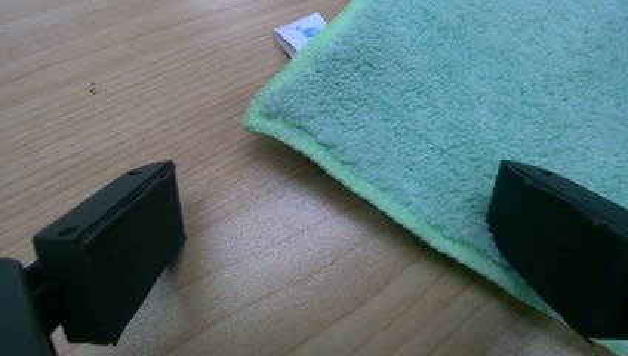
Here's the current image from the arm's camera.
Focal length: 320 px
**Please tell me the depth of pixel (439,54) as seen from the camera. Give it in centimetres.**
Approx. 10.8 centimeters.

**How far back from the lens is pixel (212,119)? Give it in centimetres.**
Approx. 11.3 centimeters.

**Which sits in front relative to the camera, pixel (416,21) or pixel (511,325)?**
Pixel (511,325).

